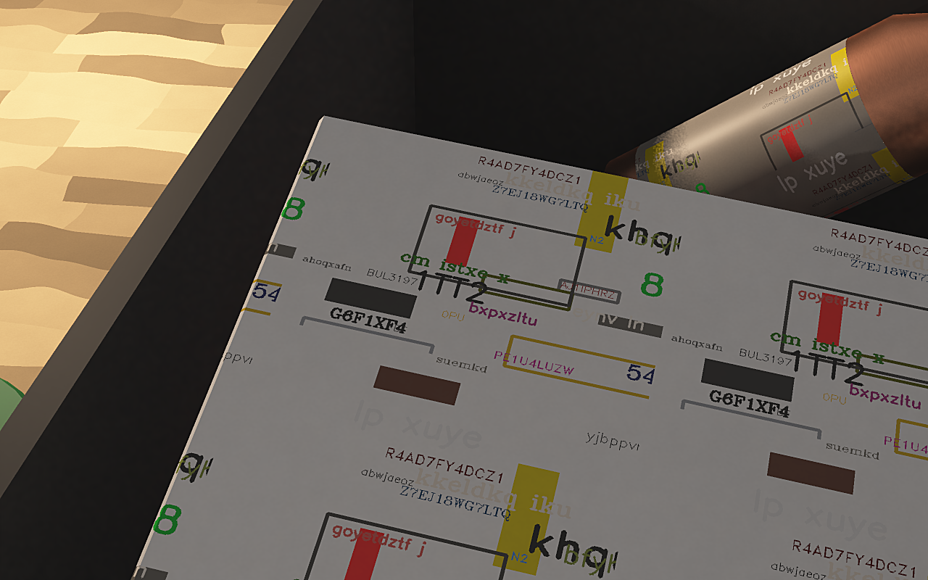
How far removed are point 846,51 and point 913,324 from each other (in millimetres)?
309

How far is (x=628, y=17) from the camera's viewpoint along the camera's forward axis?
0.649 meters

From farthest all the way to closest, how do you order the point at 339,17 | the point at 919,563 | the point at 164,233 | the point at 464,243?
1. the point at 339,17
2. the point at 164,233
3. the point at 464,243
4. the point at 919,563

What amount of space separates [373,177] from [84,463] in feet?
0.399

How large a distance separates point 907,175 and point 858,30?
0.077m

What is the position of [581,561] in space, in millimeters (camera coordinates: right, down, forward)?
(19, 45, 260)

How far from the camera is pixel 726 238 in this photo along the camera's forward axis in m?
0.304

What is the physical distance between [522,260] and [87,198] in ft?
1.588

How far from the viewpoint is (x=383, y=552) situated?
260 millimetres

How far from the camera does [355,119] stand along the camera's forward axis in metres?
0.596

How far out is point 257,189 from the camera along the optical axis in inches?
19.23

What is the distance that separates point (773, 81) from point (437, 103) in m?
0.159

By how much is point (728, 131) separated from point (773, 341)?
0.321 m

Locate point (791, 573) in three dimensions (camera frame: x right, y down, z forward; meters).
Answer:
(0.054, 0.047, 0.261)

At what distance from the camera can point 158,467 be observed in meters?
0.433

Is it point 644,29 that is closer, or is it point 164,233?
point 164,233

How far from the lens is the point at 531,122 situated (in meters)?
0.688

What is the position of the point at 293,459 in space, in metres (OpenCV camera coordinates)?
(-0.029, 0.029, 0.270)

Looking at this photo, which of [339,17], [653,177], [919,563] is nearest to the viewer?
[919,563]

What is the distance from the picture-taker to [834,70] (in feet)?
1.903

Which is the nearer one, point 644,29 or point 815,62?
point 815,62

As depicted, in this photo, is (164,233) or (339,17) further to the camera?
(339,17)

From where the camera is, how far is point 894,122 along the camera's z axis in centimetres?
56.8
